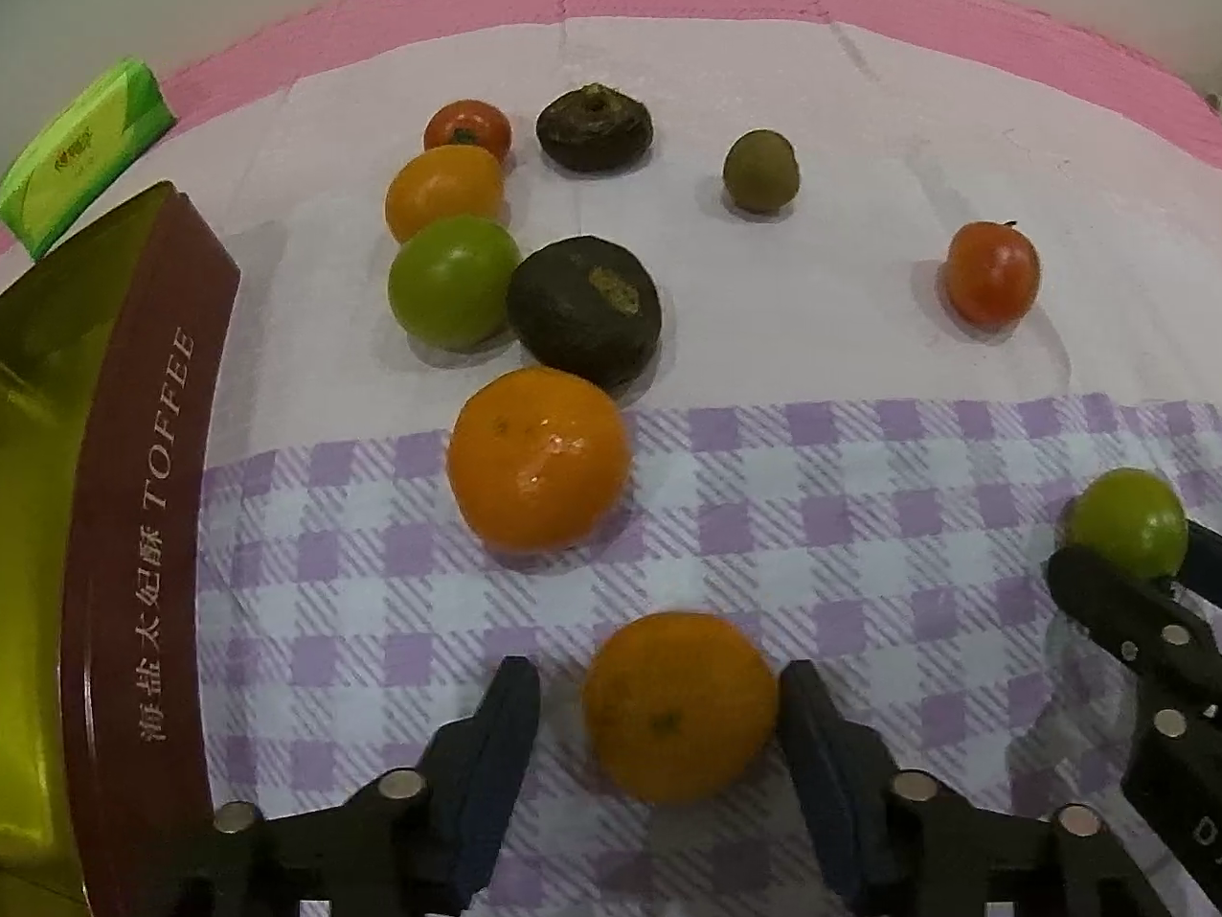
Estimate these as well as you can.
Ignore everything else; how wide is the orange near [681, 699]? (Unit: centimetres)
3.8 cm.
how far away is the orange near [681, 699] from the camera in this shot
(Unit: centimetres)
10.5 cm.
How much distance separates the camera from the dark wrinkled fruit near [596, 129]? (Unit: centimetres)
16.9 cm.
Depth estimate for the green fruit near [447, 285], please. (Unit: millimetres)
138 mm.
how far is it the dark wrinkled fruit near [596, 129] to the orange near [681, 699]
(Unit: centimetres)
17.8 cm.
